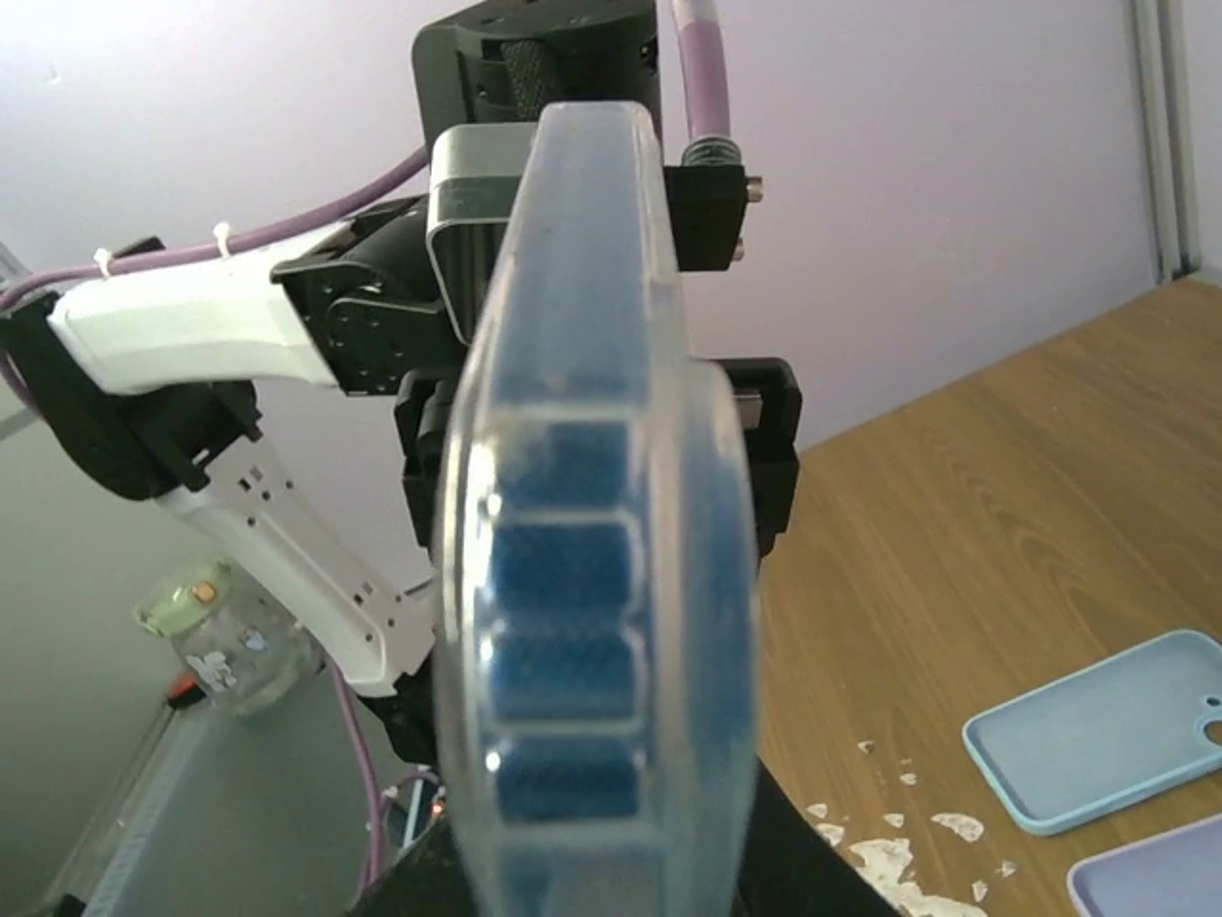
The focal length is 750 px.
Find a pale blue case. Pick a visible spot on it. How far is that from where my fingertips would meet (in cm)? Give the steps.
Where the fingertips would meet: at (617, 718), depth ≈ 9.6 cm
Pale blue case: at (1104, 736), depth ≈ 41.5 cm
Ahead = object depth - fingertip depth = 41.5 - 9.6 = 31.9 cm
Right of the fingertips ≈ 27.5 cm
Down from the fingertips ≈ 12.2 cm
Straight-line distance = sqrt(ahead^2 + right^2 + down^2) = sqrt(31.9^2 + 27.5^2 + 12.2^2) = 43.8 cm
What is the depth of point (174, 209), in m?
0.677
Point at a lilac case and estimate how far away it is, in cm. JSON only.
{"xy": [1169, 874], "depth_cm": 35.5}
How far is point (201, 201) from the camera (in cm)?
67.4
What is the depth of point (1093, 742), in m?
0.416
